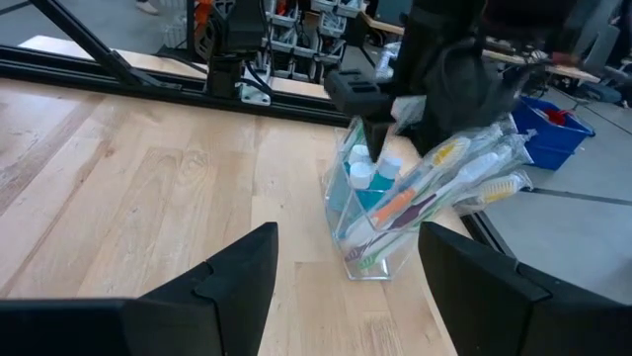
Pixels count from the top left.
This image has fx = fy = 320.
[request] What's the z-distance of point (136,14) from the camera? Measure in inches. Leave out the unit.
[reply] 116.9
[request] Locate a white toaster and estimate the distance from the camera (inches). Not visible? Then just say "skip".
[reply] skip
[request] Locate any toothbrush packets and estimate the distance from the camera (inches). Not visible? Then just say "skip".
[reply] (464,169), 9.7 inches
